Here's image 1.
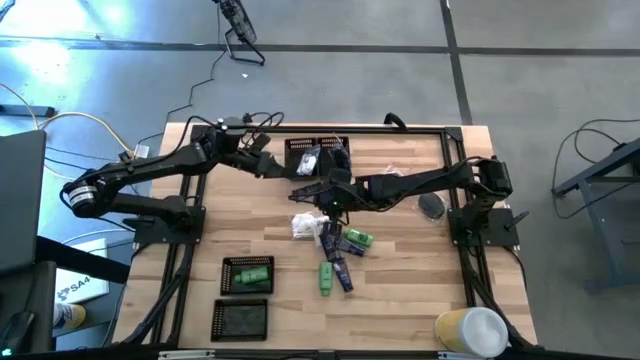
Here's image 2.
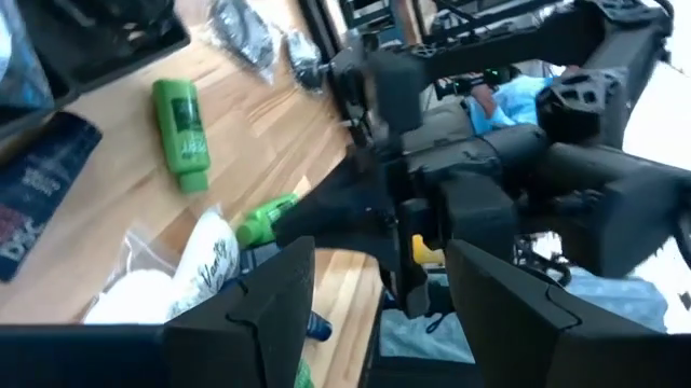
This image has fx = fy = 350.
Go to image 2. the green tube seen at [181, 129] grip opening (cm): 3.6
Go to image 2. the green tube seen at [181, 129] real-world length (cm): 10.0
